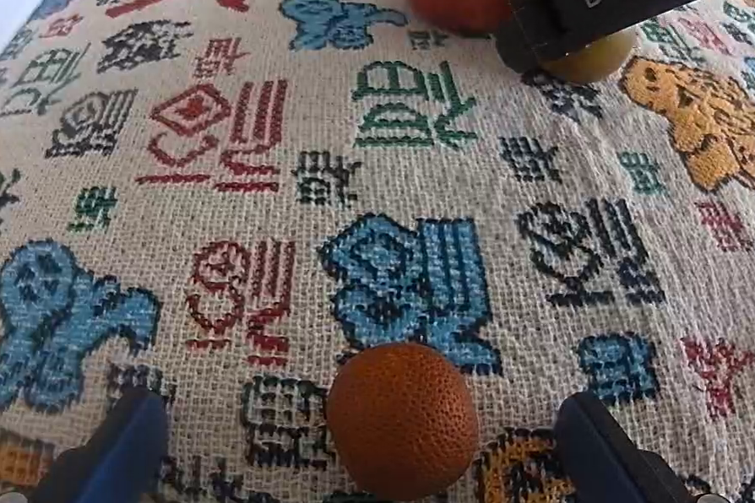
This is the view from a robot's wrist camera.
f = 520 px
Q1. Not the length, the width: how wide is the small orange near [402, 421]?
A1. ~0.027 metres

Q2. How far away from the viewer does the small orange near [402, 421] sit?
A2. ~0.087 metres

